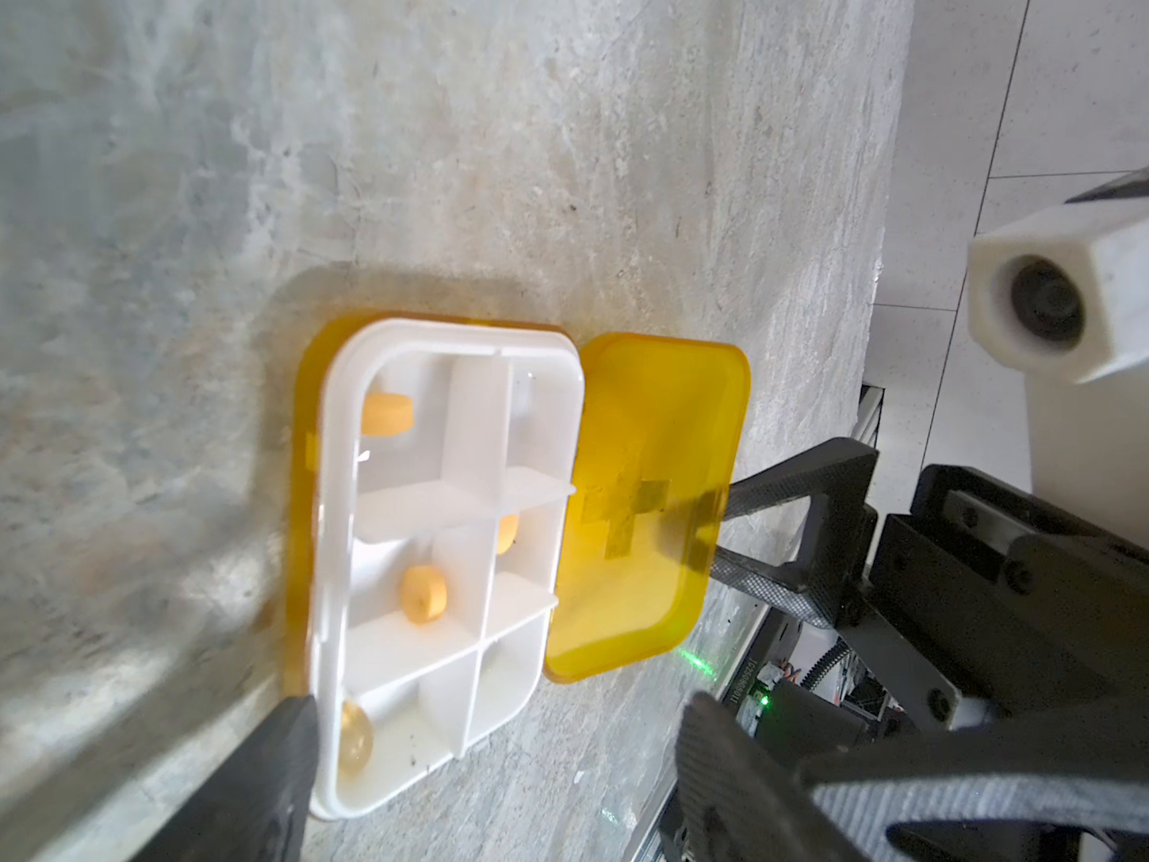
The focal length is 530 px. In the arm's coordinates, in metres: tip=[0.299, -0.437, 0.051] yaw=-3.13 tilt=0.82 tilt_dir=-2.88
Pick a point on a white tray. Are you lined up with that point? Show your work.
White tray: at (417, 493)
Spot straight below the gripper: (431, 657)
Gap right in the picture ≈ 0.003 m
Gap up in the picture ≈ 0.030 m
Picture right, in the arm's axes = (cos(yaw), sin(yaw)) = (cos(-3.13), sin(-3.13)) = (-1.000, -0.012)
Picture up, in the arm's axes = (-sin(yaw), cos(yaw)) = (0.012, -1.000)
Move = gap right · picture right + gap up · picture up = 0.003 · (-1.000, -0.012) + 0.030 · (0.012, -1.000) = (-0.003, -0.030) m
New position = tip + move = (0.299, -0.437) + (-0.003, -0.030) = (0.296, -0.467) m
Length of the move = √((-0.003)² + (-0.030)²) = 0.030 m
Lined up (within 0.02 m)? 0.030 ≥ 0.02, so no
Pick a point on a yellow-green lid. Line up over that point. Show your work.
Yellow-green lid: at (618, 549)
Spot straight below the gripper: (431, 657)
Gap right in the picture ≈ 0.074 m
Gap up in the picture ≈ -0.009 m, after correcting for the viewing angle (in raw pixels, the point is above the landing spot)
Picture right, in the arm's axes = (cos(yaw), sin(yaw)) = (cos(-3.13), sin(-3.13)) = (-1.000, -0.012)
Picture up, in the arm's axes = (-sin(yaw), cos(yaw)) = (0.012, -1.000)
Move = gap right · picture right + gap up · picture up = 0.074 · (-1.000, -0.012) + (-0.009) · (0.012, -1.000) = (-0.074, 0.008) m
New position = tip + move = (0.299, -0.437) + (-0.074, 0.008) = (0.225, -0.429) m
Length of the move = √((-0.074)² + 0.008²) = 0.074 m
Lined up already (within 0.02 m)? 0.074 ≥ 0.02, so no
